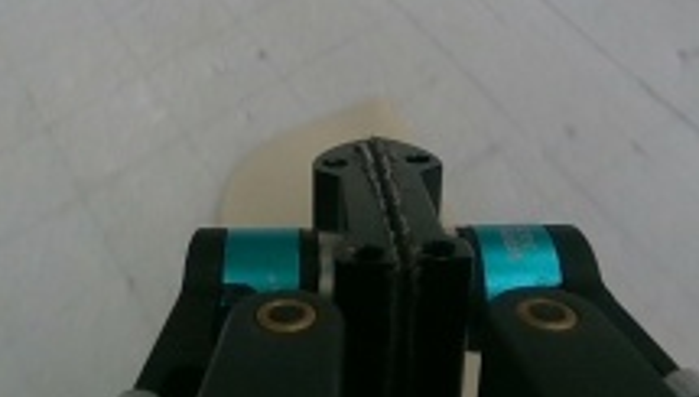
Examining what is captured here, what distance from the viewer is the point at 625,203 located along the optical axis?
131 mm

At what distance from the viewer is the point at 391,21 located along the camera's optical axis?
154 millimetres

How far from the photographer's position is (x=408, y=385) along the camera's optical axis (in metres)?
0.08

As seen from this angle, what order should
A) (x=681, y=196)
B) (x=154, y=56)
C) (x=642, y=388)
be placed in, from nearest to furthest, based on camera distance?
1. (x=642, y=388)
2. (x=681, y=196)
3. (x=154, y=56)

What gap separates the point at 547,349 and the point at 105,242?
0.10 metres

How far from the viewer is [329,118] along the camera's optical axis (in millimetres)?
143

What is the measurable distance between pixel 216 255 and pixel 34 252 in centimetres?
7.2

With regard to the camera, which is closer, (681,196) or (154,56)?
(681,196)

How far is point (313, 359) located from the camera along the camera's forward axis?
6.1 centimetres

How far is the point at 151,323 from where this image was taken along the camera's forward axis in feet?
0.41

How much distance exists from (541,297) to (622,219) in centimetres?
6.7

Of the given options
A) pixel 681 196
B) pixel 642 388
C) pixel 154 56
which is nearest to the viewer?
pixel 642 388

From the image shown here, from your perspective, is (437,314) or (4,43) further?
(4,43)

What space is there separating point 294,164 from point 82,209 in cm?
4.3

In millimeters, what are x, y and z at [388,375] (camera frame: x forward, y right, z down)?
(76, 4, 19)

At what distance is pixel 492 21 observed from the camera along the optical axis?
152 millimetres

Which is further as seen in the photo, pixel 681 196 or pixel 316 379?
pixel 681 196

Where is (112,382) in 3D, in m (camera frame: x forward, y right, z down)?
(0.119, -0.041, 0.031)

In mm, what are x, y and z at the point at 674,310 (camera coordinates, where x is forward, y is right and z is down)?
(122, 54, 18)

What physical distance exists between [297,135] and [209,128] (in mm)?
18

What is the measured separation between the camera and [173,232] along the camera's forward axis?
0.13m

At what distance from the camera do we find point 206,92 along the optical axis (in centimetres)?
14.7
